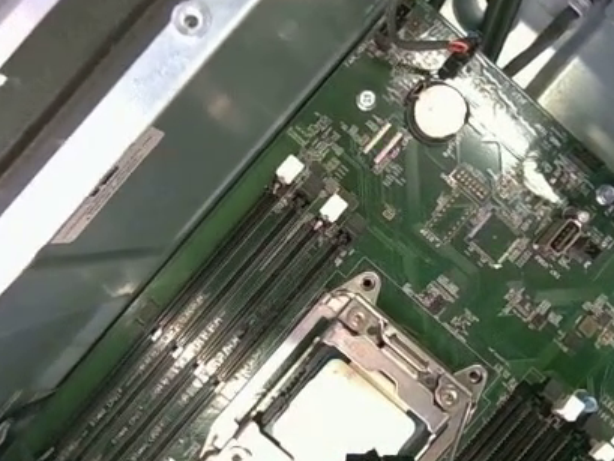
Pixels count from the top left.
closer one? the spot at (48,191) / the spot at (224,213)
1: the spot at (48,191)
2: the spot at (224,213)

1: the spot at (48,191)

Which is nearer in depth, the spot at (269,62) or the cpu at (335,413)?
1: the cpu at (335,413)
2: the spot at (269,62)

2: the spot at (269,62)

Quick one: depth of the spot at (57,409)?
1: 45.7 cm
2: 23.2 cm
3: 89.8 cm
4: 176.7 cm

2: 23.2 cm

